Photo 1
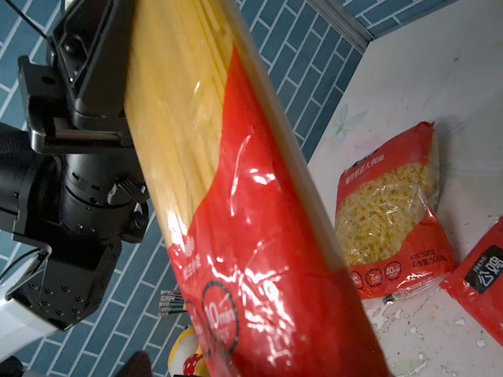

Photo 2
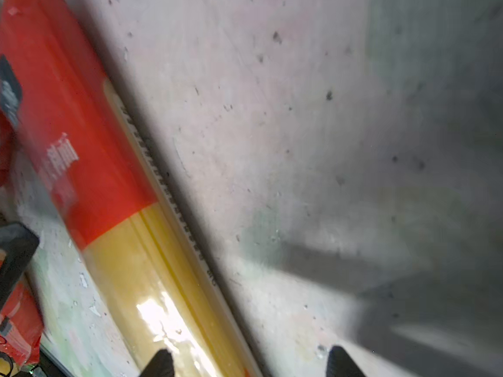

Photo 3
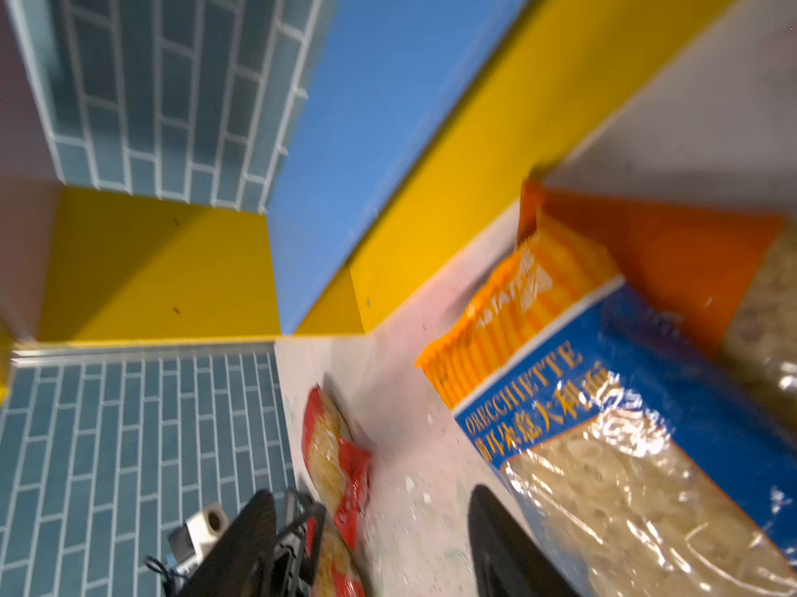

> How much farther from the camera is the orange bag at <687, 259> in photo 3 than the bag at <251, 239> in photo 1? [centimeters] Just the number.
10.4
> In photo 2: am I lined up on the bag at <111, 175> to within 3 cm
No
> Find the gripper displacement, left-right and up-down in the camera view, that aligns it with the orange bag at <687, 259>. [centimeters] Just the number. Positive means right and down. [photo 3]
(+17.2, -3.1)
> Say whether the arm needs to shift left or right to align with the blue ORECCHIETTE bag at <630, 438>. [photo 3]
right
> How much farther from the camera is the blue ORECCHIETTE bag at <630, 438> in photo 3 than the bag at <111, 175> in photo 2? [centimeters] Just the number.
5.9
